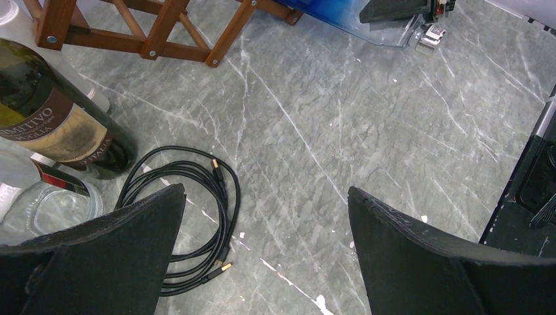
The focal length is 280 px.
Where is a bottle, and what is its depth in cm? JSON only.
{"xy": [52, 121], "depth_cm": 24.9}
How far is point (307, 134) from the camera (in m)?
0.415
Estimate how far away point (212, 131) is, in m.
0.414
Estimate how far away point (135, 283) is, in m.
0.098
